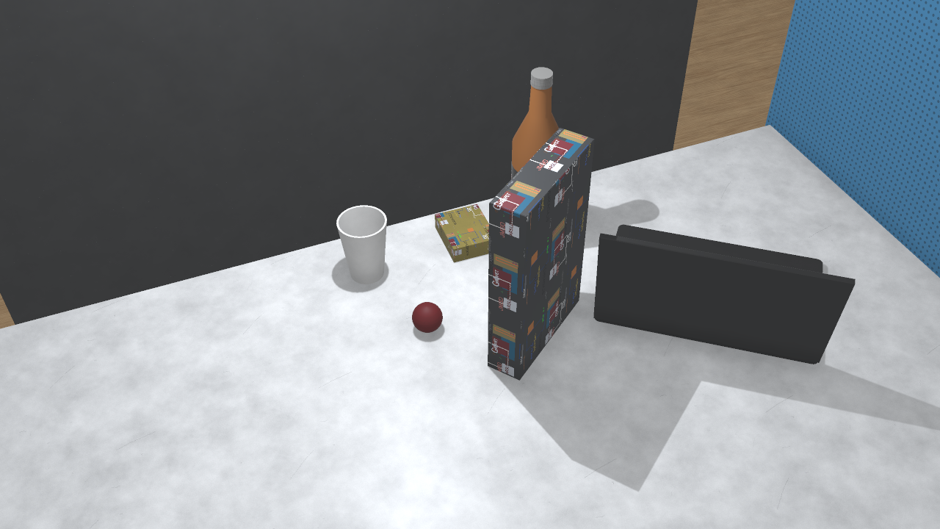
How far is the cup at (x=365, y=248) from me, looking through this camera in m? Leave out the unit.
1.40

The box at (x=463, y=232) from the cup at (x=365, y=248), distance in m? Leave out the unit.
0.18

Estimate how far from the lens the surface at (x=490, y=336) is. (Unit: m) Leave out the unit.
1.29

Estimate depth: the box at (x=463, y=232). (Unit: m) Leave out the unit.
1.50

